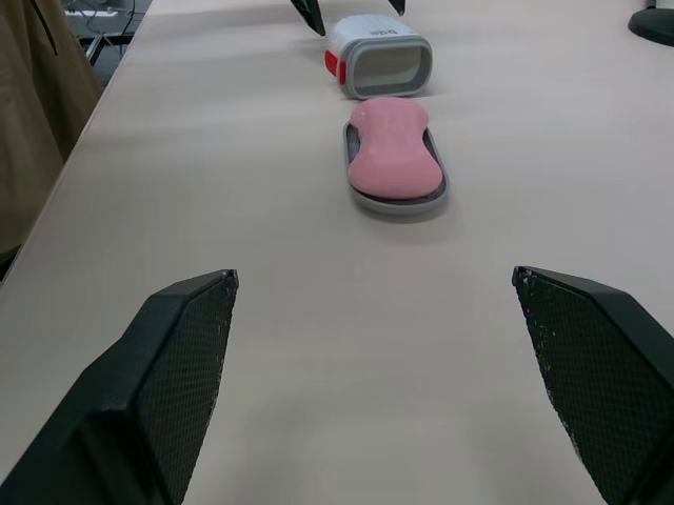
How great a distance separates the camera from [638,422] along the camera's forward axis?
6.2cm

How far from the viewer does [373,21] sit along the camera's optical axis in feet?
1.025

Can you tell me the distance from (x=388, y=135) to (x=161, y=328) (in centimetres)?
18.8

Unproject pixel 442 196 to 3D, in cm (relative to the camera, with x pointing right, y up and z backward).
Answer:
(5.4, 3.0, -21.8)

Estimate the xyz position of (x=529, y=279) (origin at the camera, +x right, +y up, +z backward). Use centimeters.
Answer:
(4.4, -0.6, -9.7)

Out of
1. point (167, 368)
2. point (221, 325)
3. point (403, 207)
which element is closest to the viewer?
point (167, 368)

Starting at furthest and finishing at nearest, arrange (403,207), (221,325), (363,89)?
(363,89)
(403,207)
(221,325)

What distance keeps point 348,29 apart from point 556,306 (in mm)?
281

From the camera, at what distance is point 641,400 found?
6.1 cm

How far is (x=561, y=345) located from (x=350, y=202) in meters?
0.158

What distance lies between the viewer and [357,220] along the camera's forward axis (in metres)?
0.219

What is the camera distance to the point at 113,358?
61 mm

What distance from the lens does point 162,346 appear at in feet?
0.207

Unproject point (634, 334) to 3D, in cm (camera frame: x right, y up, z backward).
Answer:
(4.6, -1.3, -6.5)

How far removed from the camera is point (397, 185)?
8.30 inches

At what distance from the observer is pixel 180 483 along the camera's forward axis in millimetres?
69

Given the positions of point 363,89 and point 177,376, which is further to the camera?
point 363,89

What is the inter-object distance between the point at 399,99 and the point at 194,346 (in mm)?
218

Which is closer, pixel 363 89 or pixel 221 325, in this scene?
pixel 221 325

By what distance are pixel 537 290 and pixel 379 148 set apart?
146 mm

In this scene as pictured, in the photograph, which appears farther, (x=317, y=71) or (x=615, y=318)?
(x=317, y=71)

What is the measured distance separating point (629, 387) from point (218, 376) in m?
0.076

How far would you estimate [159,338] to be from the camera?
6.4 centimetres
